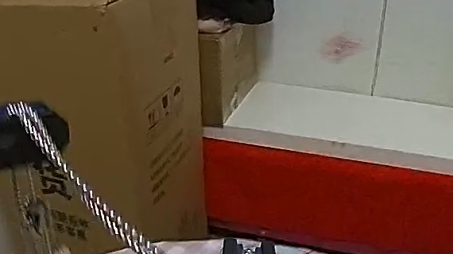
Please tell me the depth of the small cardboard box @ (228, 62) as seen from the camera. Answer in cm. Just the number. 124.0
